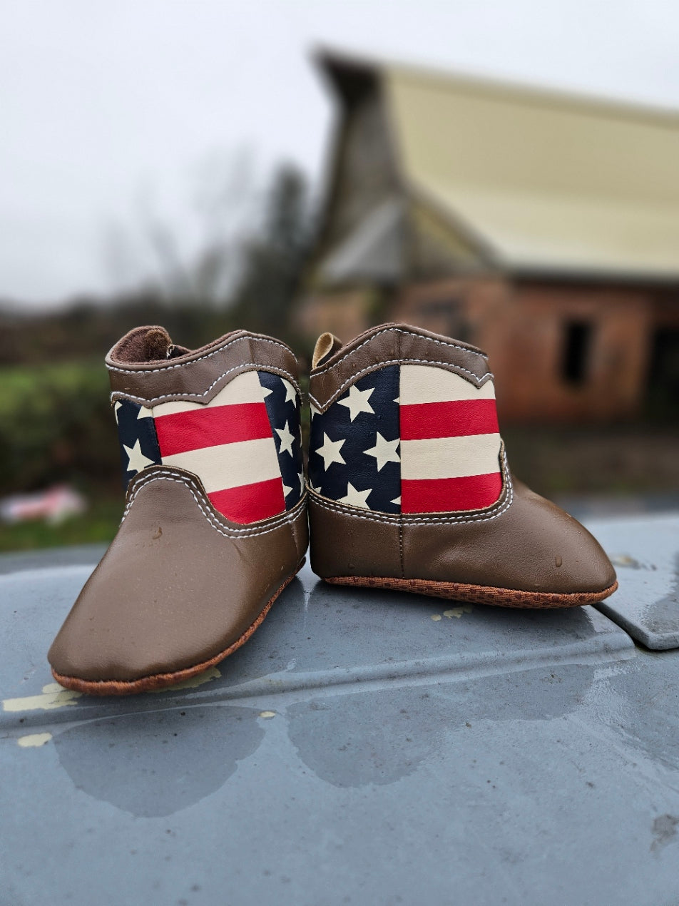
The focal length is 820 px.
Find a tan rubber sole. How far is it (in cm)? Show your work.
Position in the image: (478, 591)
Edge pixels: (326, 581), (605, 597)
Size in the image = sqrt((605 - 326)^2 + (597 - 581)^2) = 279 px
Real size ≈ 10.4 cm
Distance = focal length * real size / size in the image = 820 * 10.4 / 279 = 30.6 cm
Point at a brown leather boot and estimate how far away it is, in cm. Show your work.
Position in the image: (192, 512)
Edge pixels: (138, 691), (244, 332)
Size in the image = sqrt((244 - 138)^2 + (691 - 332)^2) = 374 px
Real size ≈ 13.0 cm
Distance = focal length * real size / size in the image = 820 * 13.0 / 374 = 28.5 cm
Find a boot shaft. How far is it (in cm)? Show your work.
Position in the image: (212, 418)
Edge pixels: (113, 349), (302, 479)
Size in the image = sqrt((302 - 113)^2 + (479 - 349)^2) = 229 px
Real size ≈ 8.2 cm
Distance = focal length * real size / size in the image = 820 * 8.2 / 229 = 29.4 cm
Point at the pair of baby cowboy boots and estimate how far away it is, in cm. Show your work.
Position in the image: (261, 501)
Edge pixels: (120, 528), (505, 465)
Size in the image = sqrt((505 - 120)^2 + (528 - 465)^2) = 390 px
Real size ≈ 14.4 cm
Distance = focal length * real size / size in the image = 820 * 14.4 / 390 = 30.3 cm
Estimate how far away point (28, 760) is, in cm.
24.0
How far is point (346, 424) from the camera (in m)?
0.313
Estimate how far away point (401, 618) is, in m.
0.308
